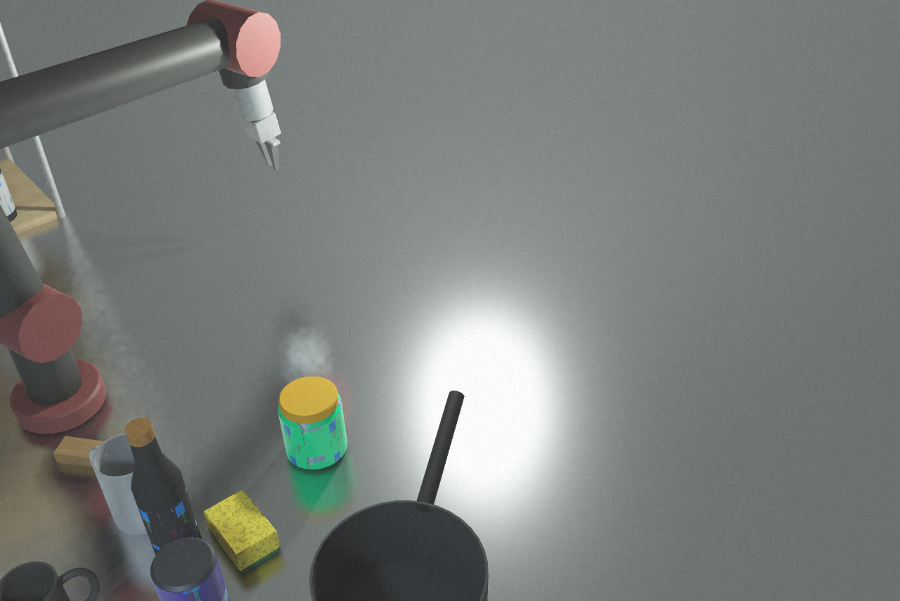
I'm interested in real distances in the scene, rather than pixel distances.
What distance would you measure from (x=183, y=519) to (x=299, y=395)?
0.225m

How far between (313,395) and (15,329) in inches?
16.19

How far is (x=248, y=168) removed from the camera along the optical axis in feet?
6.459

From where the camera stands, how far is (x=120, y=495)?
3.865 feet

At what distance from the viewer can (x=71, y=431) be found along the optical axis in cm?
137.9

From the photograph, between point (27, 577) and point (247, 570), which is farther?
point (247, 570)

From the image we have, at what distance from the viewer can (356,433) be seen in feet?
4.460

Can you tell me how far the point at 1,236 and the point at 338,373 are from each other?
20.49 inches

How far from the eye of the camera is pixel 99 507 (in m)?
1.266

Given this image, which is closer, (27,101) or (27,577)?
(27,577)

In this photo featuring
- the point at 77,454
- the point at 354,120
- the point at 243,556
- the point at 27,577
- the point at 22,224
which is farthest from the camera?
the point at 354,120

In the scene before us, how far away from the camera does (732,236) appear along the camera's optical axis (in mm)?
1725

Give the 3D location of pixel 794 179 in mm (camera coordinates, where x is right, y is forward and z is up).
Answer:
(694, 1873, 243)

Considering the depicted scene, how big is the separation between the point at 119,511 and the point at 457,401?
0.459 metres

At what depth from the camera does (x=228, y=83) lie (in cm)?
151.4

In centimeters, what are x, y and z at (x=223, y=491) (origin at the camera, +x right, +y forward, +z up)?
(-31.2, 128.1, -26.3)

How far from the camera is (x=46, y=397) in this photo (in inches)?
53.76
